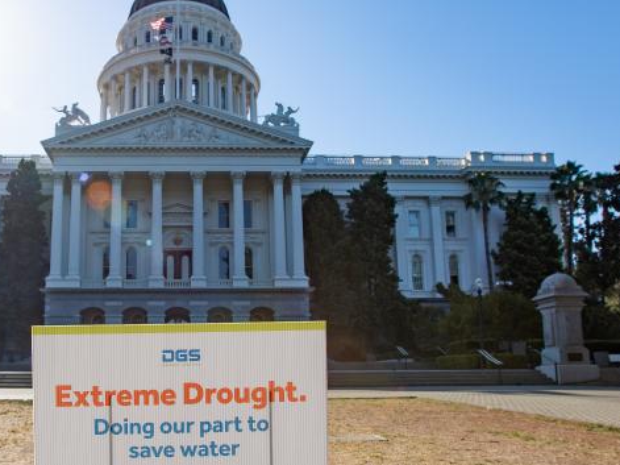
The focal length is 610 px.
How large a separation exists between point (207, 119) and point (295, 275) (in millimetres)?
13619

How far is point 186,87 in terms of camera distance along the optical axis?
60.6 m

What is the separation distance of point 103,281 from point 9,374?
19919 millimetres

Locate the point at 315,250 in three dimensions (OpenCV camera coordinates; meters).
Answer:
(0.15, 1.45, 47.56)

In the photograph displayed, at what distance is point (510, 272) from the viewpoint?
4790cm

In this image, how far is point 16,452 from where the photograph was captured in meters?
7.76

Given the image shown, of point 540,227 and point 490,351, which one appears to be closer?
point 490,351

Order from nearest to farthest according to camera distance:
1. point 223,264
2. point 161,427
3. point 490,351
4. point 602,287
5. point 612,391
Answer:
1. point 161,427
2. point 612,391
3. point 490,351
4. point 602,287
5. point 223,264

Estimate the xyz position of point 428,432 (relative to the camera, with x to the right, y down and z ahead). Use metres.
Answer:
(1.94, 3.39, 10.63)

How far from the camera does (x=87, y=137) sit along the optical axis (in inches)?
1747

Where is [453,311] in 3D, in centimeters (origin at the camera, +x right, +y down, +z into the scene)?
(827, 481, 3850)

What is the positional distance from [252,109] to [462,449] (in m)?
60.5

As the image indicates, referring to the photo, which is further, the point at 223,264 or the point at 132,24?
the point at 132,24

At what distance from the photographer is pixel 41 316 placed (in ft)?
134

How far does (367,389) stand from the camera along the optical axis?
77.4 ft

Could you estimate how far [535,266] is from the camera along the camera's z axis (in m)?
47.2

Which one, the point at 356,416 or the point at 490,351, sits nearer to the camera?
the point at 356,416

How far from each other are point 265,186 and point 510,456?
4161cm

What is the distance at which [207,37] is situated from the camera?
65.2 m

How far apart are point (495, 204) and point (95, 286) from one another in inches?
1486

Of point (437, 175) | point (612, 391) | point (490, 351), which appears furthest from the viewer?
point (437, 175)

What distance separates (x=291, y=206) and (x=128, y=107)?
24541 millimetres

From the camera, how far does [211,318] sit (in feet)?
141
